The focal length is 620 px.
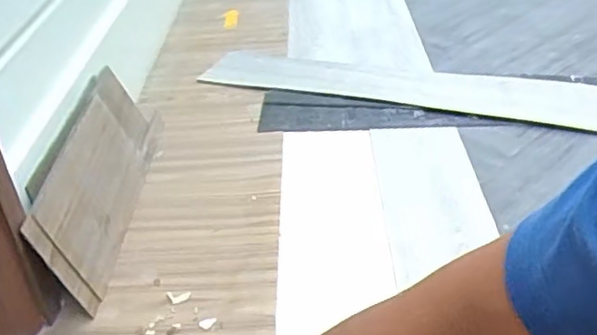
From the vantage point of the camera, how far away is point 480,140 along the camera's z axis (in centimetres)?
104.1

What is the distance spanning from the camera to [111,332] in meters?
0.742

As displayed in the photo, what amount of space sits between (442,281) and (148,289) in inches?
20.95

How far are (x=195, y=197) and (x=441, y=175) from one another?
0.381 meters

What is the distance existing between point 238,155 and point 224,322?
0.362 meters

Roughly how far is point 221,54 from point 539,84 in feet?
2.113

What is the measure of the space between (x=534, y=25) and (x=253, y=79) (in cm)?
64.6

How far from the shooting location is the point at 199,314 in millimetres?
762

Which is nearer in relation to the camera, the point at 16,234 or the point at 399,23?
the point at 16,234

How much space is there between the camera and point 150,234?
88.5 cm

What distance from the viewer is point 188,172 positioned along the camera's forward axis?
1.021m

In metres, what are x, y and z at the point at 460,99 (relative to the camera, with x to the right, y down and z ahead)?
(0.291, -0.122, 1.125)

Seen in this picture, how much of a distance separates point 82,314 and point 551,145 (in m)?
0.748

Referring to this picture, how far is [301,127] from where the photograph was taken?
1.095m

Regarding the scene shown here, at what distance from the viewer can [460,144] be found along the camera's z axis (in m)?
1.031

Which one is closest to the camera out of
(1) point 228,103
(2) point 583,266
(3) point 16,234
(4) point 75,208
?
(2) point 583,266

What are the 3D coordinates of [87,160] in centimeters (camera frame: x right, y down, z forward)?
(-28.7, -0.9, 85.1)

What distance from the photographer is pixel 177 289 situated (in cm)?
79.6

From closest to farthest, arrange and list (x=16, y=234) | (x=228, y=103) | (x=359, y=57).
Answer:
1. (x=16, y=234)
2. (x=228, y=103)
3. (x=359, y=57)

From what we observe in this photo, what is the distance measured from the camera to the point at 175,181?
999mm

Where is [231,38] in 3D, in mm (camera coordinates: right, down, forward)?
(-152, -293, 1421)

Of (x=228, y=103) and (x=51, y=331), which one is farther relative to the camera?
(x=228, y=103)

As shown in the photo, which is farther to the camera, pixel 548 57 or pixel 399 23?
pixel 399 23
